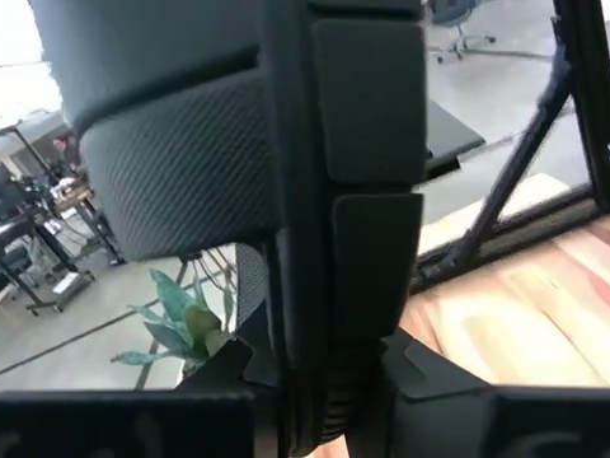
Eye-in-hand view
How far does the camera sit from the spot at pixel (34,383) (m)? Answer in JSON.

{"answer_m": 2.850}

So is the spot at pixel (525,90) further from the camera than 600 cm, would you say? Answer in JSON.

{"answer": false}

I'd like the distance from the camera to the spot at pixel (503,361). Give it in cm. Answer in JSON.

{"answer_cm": 50.8}

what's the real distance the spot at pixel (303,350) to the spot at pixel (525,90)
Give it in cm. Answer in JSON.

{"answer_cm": 356.3}

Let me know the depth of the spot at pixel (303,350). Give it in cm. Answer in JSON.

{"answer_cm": 6.5}

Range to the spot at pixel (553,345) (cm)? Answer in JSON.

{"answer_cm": 50.0}

